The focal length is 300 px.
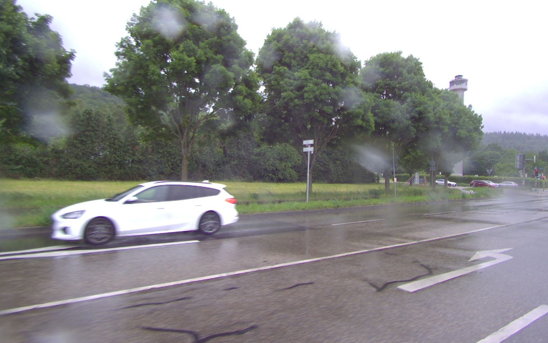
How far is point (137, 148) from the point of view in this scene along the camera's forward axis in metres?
44.5

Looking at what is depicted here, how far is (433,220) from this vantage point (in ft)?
37.6

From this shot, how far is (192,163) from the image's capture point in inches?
1878

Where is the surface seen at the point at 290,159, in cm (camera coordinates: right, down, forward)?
(308, -215, 5858)

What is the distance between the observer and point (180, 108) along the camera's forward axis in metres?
16.5

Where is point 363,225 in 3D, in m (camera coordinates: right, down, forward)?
(2.91, 1.68, 9.93)

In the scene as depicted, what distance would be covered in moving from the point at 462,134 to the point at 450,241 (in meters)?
26.3

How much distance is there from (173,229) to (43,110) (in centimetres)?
1263

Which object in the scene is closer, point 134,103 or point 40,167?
point 134,103

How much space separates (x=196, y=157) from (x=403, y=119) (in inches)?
1351

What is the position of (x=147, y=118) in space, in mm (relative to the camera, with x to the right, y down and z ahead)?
(-6513, -2636, 15614)

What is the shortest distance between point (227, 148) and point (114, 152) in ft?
58.2

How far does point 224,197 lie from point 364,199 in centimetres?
1099

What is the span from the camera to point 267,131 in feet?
71.8

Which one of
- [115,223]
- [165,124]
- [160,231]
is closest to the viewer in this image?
[115,223]

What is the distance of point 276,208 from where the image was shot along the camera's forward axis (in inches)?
534

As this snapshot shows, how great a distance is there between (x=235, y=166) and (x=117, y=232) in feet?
146

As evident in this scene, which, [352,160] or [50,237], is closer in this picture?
[50,237]

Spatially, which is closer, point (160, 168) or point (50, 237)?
point (50, 237)

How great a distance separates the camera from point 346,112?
20644 mm

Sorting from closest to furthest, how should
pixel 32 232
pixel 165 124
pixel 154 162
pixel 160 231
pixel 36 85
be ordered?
pixel 160 231 → pixel 32 232 → pixel 36 85 → pixel 165 124 → pixel 154 162

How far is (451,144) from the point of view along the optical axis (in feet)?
107

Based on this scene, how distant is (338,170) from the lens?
65.8m
